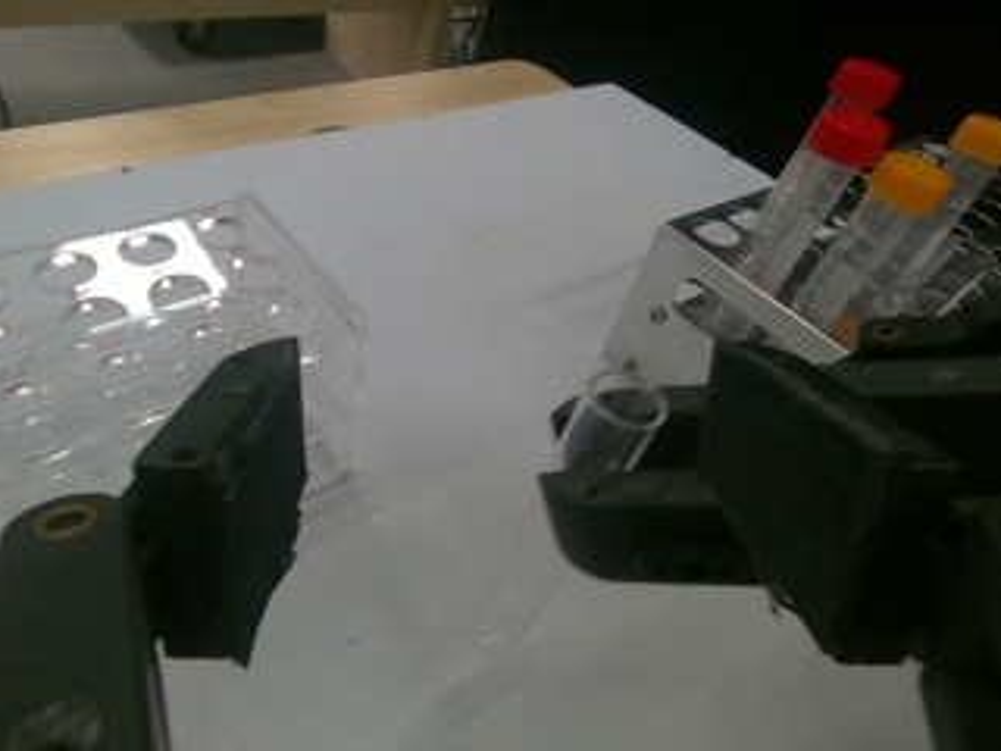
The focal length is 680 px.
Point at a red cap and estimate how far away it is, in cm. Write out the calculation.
Location: (852, 132)
Edges: (816, 119), (881, 152)
Size in pixels = √((881 − 816)² + (152 − 119)²) = 73 px
Actual size ≈ 2.1 cm
Distance = focal length × actual size / size in pixels = 680 × 2.1 / 73 = 19.6 cm
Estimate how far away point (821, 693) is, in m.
0.22
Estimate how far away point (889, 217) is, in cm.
21.4
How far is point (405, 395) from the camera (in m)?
0.28
